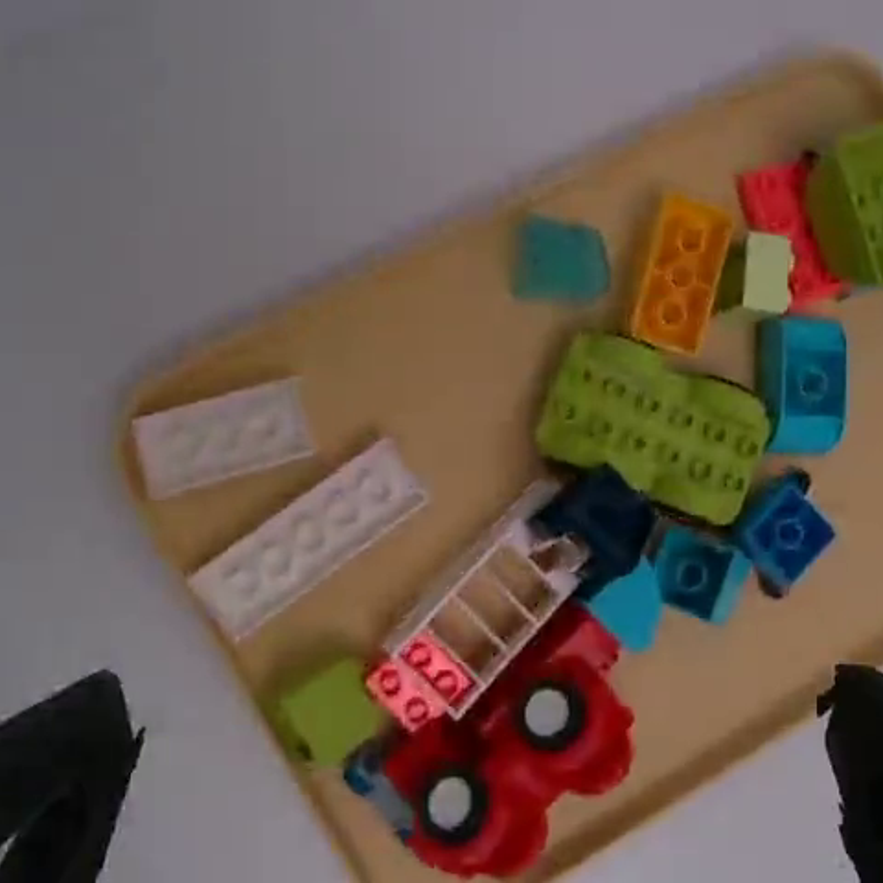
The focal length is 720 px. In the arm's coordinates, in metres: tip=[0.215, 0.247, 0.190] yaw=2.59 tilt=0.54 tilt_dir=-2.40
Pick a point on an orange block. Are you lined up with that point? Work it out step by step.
Orange block: at (690, 238)
Going straight down, the gripper lands at: (398, 561)
Gap right in the picture ≈ 0.128 m
Gap up in the picture ≈ 0.141 m
Picture right, in the arm's axes = (cos(yaw), sin(yaw)) = (cos(2.59), sin(2.59)) = (-0.852, 0.524)
Picture up, in the arm's axes = (-sin(yaw), cos(yaw)) = (-0.524, -0.852)
Move = gap right · picture right + gap up · picture up = 0.128 · (-0.852, 0.524) + 0.141 · (-0.524, -0.852) = (-0.183, -0.053) m
Target = tip + move = (0.215, 0.247) + (-0.183, -0.053) = (0.032, 0.194) m
Length of the move = √((-0.183)² + (-0.053)²) = 0.191 m
Lined up (within 0.02 m)? 0.191 ≥ 0.02, so no
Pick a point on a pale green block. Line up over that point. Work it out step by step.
Pale green block: at (755, 276)
Going straight down, the gripper lands at: (398, 561)
Gap right in the picture ≈ 0.154 m
Gap up in the picture ≈ 0.122 m
Picture right, in the arm's axes = (cos(yaw), sin(yaw)) = (cos(2.59), sin(2.59)) = (-0.852, 0.524)
Picture up, in the arm's axes = (-sin(yaw), cos(yaw)) = (-0.524, -0.852)
Move = gap right · picture right + gap up · picture up = 0.154 · (-0.852, 0.524) + 0.122 · (-0.524, -0.852) = (-0.195, -0.023) m
Target = tip + move = (0.215, 0.247) + (-0.195, -0.023) = (0.020, 0.224) m
Length of the move = √((-0.195)² + (-0.023)²) = 0.196 m
Lined up before the move (within 0.02 m)? 0.196 ≥ 0.02, so no
